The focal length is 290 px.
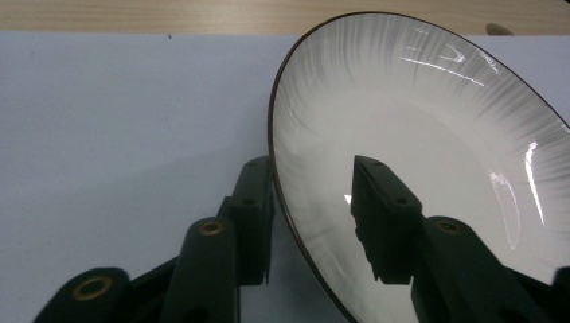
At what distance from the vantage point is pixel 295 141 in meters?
0.125

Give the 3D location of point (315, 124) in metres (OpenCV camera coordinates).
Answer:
(0.014, -0.018, 0.140)

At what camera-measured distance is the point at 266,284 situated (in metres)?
0.108

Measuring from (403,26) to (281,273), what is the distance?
14.9 cm

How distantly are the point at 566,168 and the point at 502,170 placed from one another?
2.8cm

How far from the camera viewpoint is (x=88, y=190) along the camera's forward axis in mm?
105

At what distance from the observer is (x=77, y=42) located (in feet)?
0.430

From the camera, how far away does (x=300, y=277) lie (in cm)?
11.3

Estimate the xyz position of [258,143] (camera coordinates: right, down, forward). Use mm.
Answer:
(-12, -9, 135)

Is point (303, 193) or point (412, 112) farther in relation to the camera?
point (412, 112)

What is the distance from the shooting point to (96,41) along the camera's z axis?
13.5cm

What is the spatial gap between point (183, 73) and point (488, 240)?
17.5 cm

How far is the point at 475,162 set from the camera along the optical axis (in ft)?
0.569

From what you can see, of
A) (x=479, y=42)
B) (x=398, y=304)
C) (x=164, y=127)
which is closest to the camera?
(x=398, y=304)

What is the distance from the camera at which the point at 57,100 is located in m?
0.116

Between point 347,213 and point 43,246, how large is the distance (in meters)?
0.112

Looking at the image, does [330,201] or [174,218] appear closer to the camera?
[174,218]

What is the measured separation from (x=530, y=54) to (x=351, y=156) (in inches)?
9.65

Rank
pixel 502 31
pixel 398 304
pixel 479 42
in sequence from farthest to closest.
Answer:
pixel 502 31, pixel 479 42, pixel 398 304

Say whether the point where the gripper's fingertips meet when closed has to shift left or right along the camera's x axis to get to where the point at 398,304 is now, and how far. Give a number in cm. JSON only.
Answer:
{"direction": "right", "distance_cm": 3.1}

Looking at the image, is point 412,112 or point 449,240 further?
point 412,112

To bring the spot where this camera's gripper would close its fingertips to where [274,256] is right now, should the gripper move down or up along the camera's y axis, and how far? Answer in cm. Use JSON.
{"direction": "down", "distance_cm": 3.0}

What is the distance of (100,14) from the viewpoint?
172 mm

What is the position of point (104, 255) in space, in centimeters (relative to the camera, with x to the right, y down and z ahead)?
(-6.1, 3.1, 9.7)

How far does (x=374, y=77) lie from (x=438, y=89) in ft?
0.149

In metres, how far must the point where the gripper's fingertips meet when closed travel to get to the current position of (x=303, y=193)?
0.013

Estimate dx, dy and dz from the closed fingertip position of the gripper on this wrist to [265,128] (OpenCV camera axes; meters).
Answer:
(-0.019, -0.023, 0.026)
